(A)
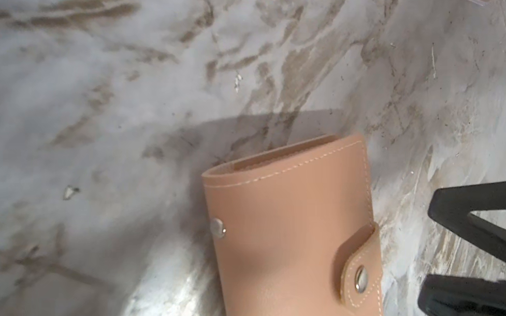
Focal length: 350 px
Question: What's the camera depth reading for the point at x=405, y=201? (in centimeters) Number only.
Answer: 20.0

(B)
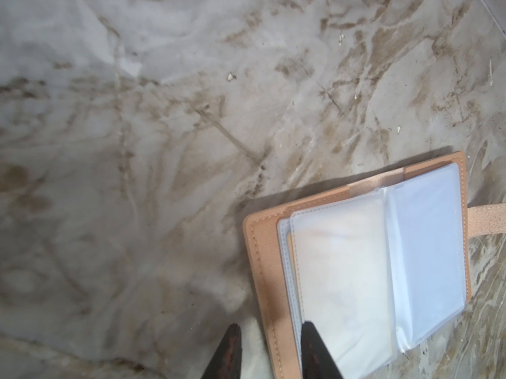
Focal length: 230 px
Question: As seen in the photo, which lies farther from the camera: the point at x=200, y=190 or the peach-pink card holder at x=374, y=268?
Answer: peach-pink card holder at x=374, y=268

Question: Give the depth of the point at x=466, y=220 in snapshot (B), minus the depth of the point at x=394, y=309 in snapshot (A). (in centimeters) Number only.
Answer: -5.1

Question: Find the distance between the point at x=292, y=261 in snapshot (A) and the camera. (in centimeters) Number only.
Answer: 11.7

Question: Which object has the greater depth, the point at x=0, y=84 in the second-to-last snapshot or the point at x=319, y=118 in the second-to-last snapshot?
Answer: point at x=319, y=118 in the second-to-last snapshot

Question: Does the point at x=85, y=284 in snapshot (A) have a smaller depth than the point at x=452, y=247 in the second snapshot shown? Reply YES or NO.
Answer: YES

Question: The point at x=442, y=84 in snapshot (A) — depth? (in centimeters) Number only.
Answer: 21.6

